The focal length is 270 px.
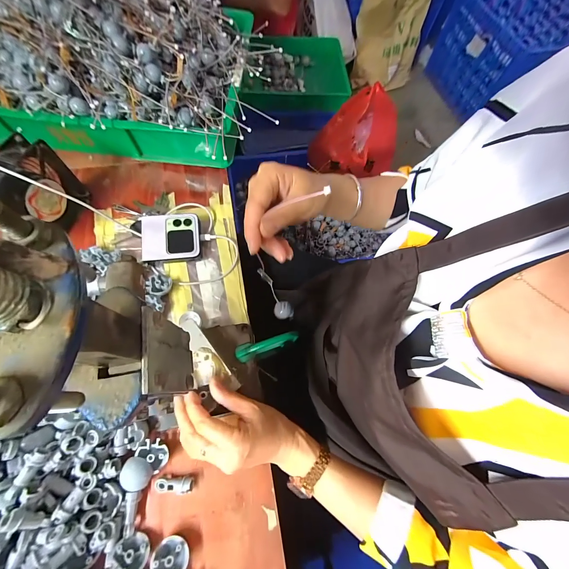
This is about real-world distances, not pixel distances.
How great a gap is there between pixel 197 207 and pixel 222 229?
0.060 metres

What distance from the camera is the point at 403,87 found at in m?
2.097

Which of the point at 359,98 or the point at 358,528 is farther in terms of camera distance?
the point at 359,98

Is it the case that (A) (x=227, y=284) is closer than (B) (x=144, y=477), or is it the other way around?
(B) (x=144, y=477)

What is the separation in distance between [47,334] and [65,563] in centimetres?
35.2

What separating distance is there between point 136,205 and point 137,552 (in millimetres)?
476

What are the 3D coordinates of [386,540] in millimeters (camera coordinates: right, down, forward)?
(103, 258, 268)

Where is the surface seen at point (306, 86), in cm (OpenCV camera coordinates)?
(10.2, -91.6, 122.8)

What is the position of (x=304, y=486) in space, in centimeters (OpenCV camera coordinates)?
(2.2, 21.9, 28.7)

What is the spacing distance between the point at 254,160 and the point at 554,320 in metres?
1.055

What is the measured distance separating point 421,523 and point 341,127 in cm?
93.9

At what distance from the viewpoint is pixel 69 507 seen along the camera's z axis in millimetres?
278

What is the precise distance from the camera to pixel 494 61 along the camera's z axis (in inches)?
72.01

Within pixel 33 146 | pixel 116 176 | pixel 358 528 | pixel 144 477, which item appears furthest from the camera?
pixel 116 176

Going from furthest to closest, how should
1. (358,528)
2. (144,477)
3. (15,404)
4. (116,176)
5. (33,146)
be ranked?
(116,176) → (33,146) → (144,477) → (358,528) → (15,404)

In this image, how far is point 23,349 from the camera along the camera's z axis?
8.7 centimetres

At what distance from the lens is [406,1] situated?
1897 millimetres

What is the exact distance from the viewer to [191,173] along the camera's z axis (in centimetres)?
51.4

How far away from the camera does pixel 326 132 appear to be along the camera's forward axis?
0.871 metres

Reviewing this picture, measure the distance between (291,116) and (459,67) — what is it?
186.7 centimetres

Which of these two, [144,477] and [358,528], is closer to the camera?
[358,528]

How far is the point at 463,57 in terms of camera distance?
2.020 metres

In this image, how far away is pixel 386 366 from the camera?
20.5 cm
